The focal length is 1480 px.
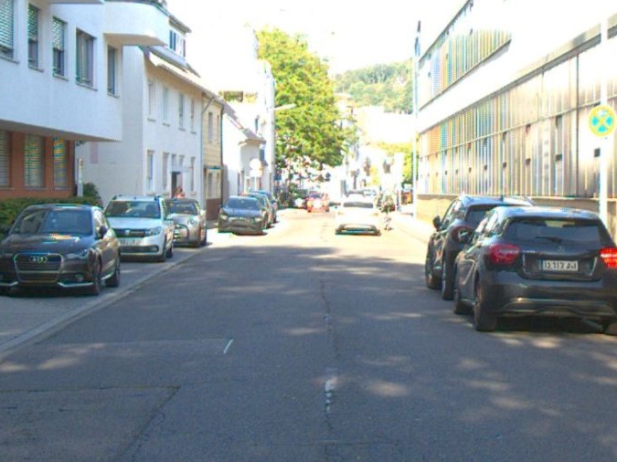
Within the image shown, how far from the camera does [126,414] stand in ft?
35.5

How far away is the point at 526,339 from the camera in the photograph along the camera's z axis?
53.9ft

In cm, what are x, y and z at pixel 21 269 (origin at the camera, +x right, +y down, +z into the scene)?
(-447, 57, 2318)

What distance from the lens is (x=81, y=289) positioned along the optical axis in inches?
987

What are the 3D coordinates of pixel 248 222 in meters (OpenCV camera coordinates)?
(-2.34, -0.31, 57.17)

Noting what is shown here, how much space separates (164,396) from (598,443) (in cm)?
378

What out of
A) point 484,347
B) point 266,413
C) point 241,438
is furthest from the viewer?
point 484,347

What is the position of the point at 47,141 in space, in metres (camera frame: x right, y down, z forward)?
(-8.08, -2.67, 45.95)

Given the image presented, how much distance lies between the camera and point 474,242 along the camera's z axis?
19.1 meters

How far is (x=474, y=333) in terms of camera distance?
16.9 meters

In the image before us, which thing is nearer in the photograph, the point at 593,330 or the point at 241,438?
the point at 241,438

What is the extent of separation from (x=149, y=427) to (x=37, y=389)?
243 centimetres

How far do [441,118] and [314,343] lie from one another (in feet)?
174

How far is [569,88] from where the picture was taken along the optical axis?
33769mm

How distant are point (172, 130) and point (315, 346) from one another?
48.4 m

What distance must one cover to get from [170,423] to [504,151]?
36453mm

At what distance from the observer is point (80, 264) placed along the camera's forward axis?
77.0 feet

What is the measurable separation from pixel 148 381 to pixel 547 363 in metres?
3.90

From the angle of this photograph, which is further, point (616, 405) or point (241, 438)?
point (616, 405)

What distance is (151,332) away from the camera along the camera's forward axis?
17.0 m

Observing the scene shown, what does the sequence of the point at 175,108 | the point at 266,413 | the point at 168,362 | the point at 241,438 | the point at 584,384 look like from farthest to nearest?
the point at 175,108
the point at 168,362
the point at 584,384
the point at 266,413
the point at 241,438

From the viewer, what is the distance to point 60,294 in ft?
77.6
